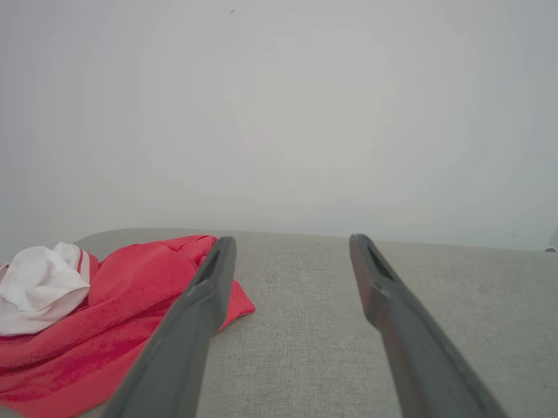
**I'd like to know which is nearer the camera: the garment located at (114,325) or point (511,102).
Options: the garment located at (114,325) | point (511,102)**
the garment located at (114,325)

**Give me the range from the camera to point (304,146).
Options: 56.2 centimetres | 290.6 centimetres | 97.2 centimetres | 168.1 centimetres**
56.2 centimetres

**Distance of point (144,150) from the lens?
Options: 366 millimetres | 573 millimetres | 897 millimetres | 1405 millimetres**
573 millimetres

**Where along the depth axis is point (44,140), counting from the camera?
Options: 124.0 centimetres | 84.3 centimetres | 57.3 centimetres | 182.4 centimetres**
57.3 centimetres

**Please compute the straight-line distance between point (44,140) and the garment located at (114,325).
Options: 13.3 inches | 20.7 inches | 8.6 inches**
20.7 inches

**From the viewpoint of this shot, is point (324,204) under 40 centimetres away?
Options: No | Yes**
No

